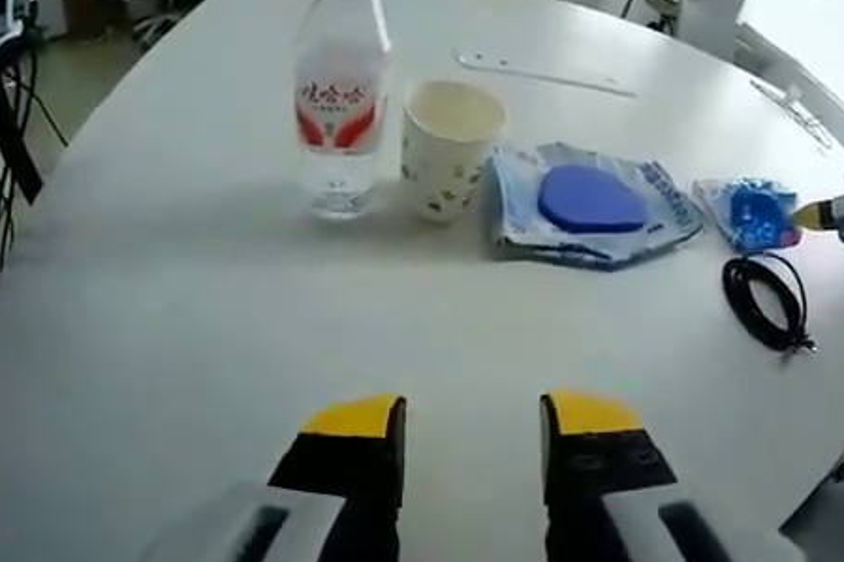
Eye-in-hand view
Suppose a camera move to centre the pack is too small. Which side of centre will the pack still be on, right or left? Right.
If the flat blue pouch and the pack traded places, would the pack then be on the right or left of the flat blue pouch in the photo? Left.
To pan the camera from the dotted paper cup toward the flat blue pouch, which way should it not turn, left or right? Left.
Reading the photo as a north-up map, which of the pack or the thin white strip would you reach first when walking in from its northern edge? The thin white strip.
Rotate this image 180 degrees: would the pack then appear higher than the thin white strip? Yes.
